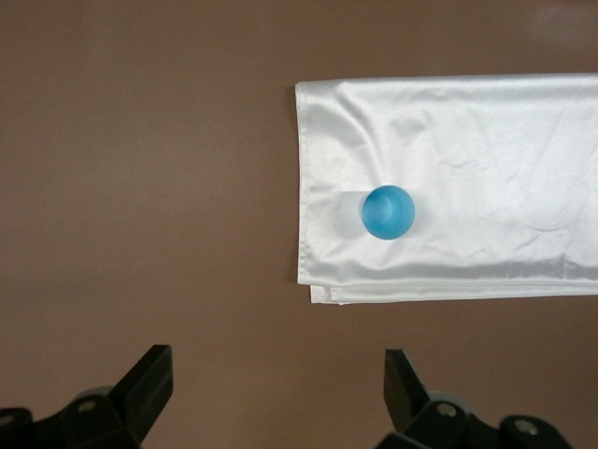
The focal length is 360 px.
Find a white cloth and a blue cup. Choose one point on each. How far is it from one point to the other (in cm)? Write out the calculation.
White cloth: at (492, 154), depth ≈ 57.2 cm
Blue cup: at (387, 210), depth ≈ 49.0 cm
Gap across the image ≈ 21.0 cm
Depth gap = 57.2 - 49.0 = 8.2 cm
Total distance = sqrt(gap across the image^2 + depth gap^2) = sqrt(21.0^2 + 8.2^2) = 22.5 cm
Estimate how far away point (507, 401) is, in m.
0.62
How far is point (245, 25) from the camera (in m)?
0.55
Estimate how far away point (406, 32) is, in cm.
55.2
